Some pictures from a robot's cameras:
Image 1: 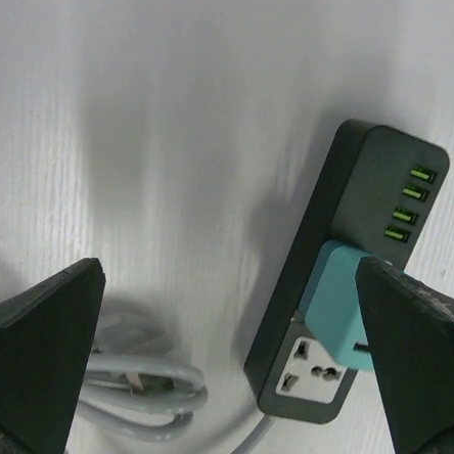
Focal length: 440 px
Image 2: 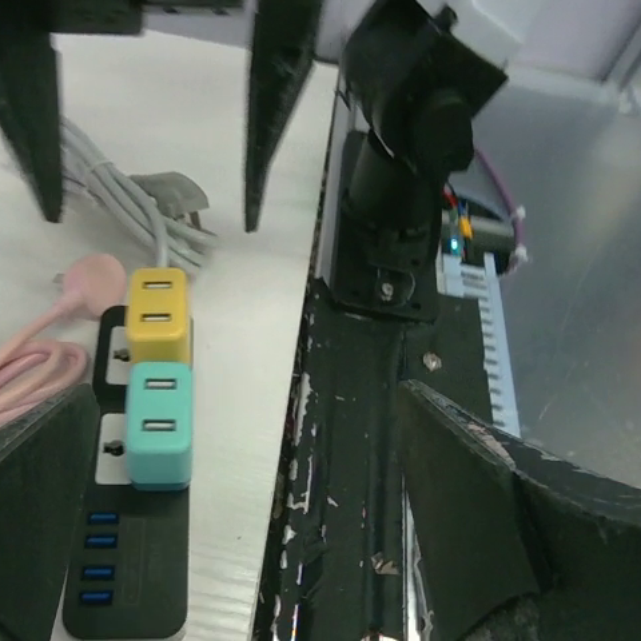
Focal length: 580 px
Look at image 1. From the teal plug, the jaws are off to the left as seen in the photo.
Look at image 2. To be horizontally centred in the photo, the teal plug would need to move right.
